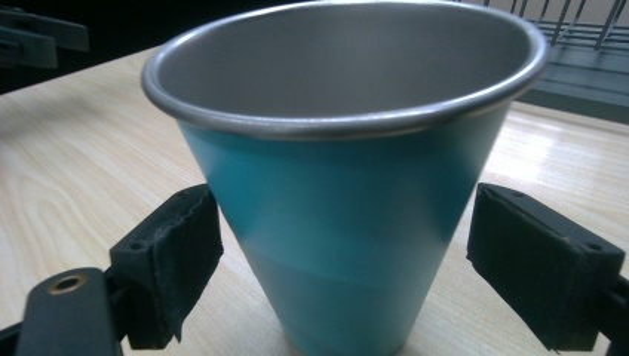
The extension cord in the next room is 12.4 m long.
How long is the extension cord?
12.4 m
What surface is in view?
It is a light, wood-grain tabletop.
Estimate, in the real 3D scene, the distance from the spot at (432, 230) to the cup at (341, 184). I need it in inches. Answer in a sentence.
Between the spot at (432, 230) and the cup at (341, 184), the distance is 1.2 inches.
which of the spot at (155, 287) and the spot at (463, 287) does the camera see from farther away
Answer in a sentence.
Given the spot at (155, 287) and the spot at (463, 287), the farther one from the lens is the spot at (463, 287).
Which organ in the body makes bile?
The liver
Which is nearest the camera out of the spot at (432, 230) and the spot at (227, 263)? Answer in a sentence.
For the spot at (432, 230) versus the spot at (227, 263), closer to the camera is the spot at (432, 230).
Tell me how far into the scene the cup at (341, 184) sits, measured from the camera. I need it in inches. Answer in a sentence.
Along the camera's viewing axis, the cup at (341, 184) is 2.1 inches out.
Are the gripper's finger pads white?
No, they're black.
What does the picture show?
A teal metal cup with a bare silver rim stands between two black gripper fingers, with part of a wire rack behind it.
